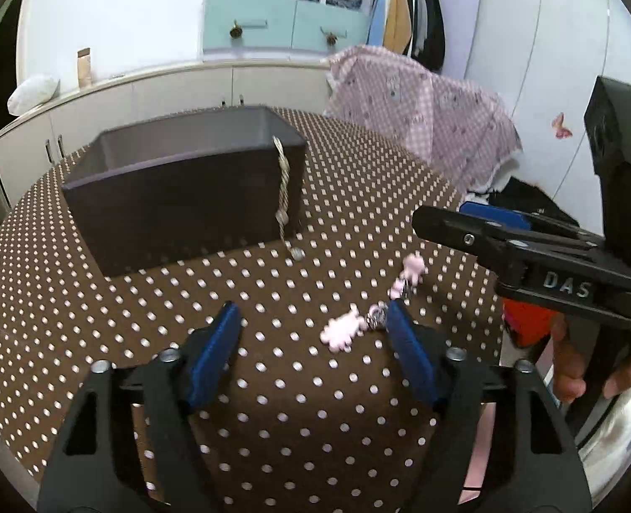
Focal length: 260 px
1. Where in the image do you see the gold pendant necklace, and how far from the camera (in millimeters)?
There isn't a gold pendant necklace in this view.
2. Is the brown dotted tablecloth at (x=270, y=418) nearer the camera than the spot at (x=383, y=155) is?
Yes
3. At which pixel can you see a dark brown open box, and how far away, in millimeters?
(x=177, y=204), 118 millimetres
